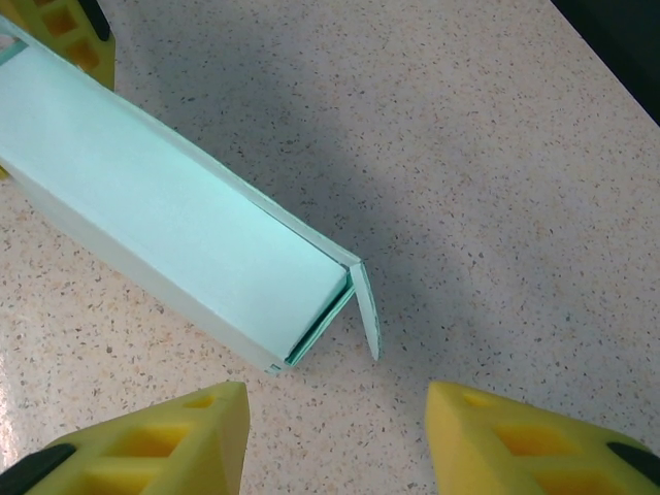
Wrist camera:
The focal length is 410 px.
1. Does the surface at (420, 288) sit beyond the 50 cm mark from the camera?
No.
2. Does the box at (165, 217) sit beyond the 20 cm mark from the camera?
No.
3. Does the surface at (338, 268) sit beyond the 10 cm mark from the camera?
Yes.
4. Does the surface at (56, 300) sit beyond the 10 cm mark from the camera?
Yes.
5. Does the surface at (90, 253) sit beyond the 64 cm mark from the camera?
No.
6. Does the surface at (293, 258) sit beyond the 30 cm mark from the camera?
No.
